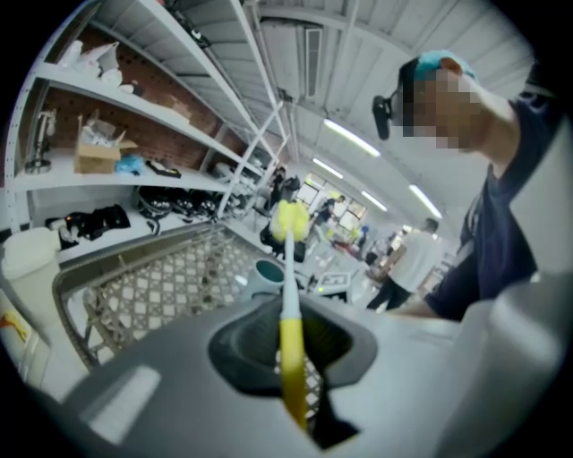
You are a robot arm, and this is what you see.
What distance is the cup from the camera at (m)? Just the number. 0.31
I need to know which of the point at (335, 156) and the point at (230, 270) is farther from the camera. point at (335, 156)
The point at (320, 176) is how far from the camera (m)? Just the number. 5.23
